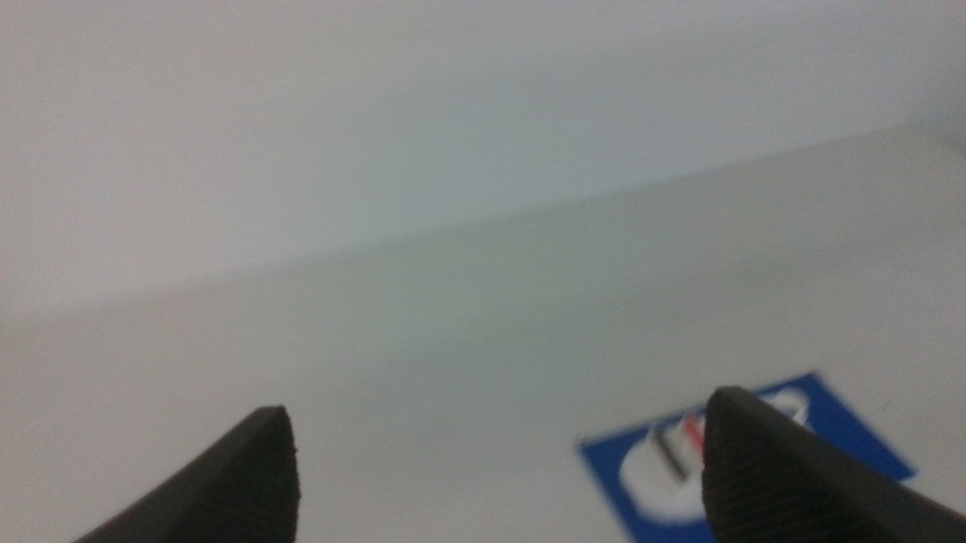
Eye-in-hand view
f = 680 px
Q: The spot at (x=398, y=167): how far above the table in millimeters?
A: 81 millimeters.
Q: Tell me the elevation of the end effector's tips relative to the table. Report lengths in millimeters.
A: 294 millimeters.
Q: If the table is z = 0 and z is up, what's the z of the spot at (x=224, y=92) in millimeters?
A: 181 millimeters.
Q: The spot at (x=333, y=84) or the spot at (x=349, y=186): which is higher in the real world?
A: The spot at (x=333, y=84).
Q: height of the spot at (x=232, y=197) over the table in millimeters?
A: 85 millimeters.
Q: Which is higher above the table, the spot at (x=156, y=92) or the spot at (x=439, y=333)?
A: The spot at (x=156, y=92).
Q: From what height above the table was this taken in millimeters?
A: 390 millimeters.
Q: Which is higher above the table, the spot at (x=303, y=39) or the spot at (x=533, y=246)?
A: The spot at (x=303, y=39).
